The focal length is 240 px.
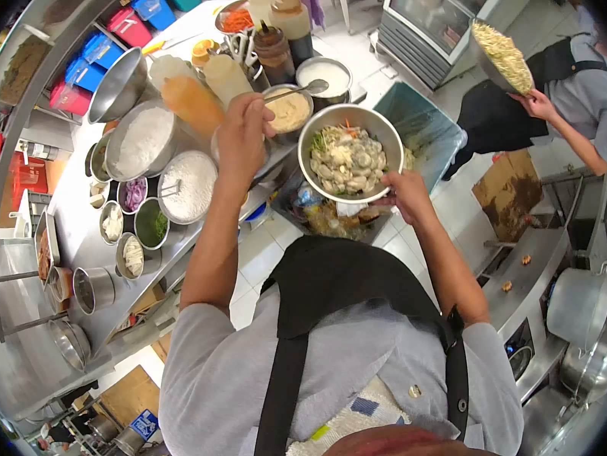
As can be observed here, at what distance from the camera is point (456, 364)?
0.548 feet

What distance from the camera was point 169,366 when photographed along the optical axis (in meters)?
0.206

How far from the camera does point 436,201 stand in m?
1.242

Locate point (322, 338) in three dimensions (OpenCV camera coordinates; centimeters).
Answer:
(1.8, 10.3, 20.1)

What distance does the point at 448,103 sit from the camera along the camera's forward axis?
50.16 inches

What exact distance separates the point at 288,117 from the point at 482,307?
519 millimetres

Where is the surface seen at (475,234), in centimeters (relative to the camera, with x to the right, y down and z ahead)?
(110.9, 3.6, 121.0)

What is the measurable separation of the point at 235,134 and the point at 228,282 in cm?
23.4

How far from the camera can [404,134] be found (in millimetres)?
999

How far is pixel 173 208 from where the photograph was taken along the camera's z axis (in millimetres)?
440

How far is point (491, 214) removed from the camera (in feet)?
3.982

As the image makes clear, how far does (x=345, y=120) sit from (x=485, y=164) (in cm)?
144.9

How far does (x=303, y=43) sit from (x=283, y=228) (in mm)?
1057

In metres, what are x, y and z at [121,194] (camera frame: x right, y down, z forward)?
(-0.486, -0.091, 0.484)

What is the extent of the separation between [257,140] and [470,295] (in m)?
0.390

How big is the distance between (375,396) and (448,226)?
4.556 ft

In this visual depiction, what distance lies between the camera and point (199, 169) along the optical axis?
44.6cm

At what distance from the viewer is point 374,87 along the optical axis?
1297mm
